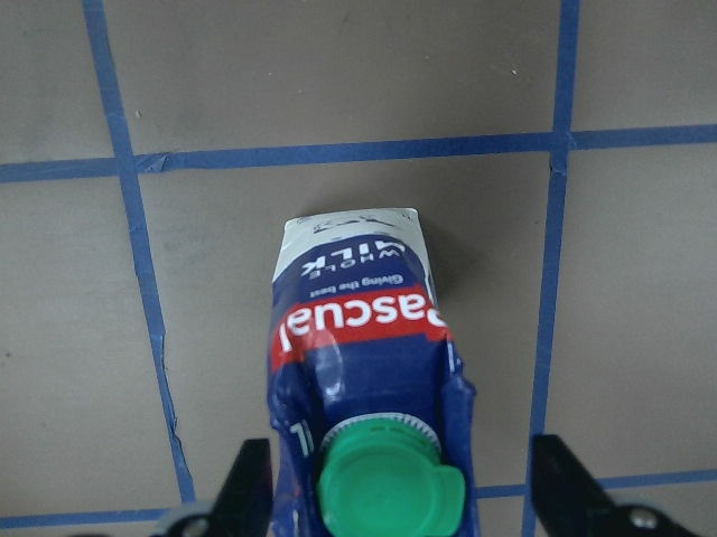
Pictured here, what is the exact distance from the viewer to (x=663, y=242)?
30.9 centimetres

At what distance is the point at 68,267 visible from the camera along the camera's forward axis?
0.989ft

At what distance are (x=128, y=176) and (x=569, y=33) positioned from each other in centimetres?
24.7

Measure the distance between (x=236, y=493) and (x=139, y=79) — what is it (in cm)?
22.8

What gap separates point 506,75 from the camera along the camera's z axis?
0.902 feet

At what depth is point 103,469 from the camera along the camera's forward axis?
0.350m

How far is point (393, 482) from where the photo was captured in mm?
123

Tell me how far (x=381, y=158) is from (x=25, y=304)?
227mm

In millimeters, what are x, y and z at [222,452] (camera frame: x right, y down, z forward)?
(-93, 123, 349)

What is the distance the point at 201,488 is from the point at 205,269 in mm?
161

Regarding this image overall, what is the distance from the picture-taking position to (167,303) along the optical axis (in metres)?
0.311

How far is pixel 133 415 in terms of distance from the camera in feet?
1.104

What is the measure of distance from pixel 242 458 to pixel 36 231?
0.229 m

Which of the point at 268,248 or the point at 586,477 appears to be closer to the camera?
the point at 586,477

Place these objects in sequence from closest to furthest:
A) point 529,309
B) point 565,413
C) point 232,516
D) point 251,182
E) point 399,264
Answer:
1. point 232,516
2. point 399,264
3. point 251,182
4. point 529,309
5. point 565,413

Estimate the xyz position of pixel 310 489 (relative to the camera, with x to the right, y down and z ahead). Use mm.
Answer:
(-12, 53, 126)

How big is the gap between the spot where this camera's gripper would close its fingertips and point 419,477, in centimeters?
3.9

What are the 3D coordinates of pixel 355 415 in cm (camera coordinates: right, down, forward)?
(-0.1, 3.7, 13.0)

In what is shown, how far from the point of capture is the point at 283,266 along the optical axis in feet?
0.653

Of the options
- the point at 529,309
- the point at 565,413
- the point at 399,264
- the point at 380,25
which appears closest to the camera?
the point at 399,264

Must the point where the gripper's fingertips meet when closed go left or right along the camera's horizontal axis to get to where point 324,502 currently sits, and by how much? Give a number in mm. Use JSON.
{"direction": "left", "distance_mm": 21}

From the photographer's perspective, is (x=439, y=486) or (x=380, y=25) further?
(x=380, y=25)

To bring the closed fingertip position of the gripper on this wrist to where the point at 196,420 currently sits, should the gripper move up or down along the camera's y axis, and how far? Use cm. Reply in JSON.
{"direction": "down", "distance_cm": 4.1}

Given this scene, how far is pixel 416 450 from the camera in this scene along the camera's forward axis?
122mm

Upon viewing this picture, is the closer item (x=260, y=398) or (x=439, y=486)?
(x=439, y=486)

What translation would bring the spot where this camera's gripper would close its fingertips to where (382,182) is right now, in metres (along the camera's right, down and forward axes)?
(0.000, -0.106, 0.131)

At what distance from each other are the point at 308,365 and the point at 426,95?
0.191 meters
